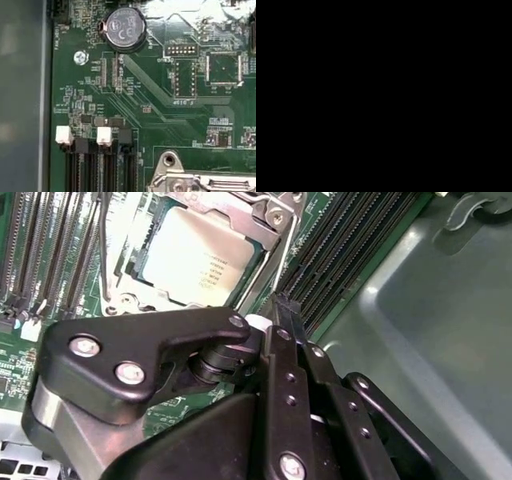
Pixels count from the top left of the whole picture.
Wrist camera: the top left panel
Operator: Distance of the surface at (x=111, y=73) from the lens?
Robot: Roughly 18.7 centimeters
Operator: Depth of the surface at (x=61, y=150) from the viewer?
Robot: Roughly 18.5 centimeters
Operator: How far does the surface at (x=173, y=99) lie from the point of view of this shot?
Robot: Roughly 18.1 centimeters
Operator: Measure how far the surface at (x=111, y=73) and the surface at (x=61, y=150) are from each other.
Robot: Roughly 4.8 centimeters
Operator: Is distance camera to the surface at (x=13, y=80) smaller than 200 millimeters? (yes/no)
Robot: Yes
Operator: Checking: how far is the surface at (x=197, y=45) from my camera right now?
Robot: Roughly 18.1 centimeters
